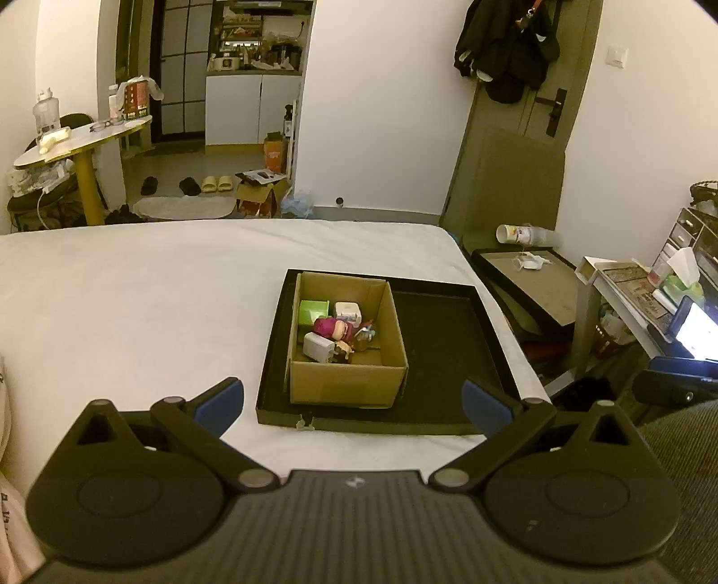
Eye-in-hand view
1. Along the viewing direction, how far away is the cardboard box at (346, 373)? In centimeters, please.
The camera is 42.9cm from the cardboard box at (346, 373).
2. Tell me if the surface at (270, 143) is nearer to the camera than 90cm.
no
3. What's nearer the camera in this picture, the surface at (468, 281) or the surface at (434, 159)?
The surface at (468, 281) is nearer.
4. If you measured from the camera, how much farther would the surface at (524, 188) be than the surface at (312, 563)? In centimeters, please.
The surface at (524, 188) is 97.1cm farther back.
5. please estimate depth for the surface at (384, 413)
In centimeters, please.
It's 48.9cm away.
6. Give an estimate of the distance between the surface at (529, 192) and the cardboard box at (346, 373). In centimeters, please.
About 98.4cm apart.
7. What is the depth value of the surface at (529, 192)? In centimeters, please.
Depth: 101.9cm.
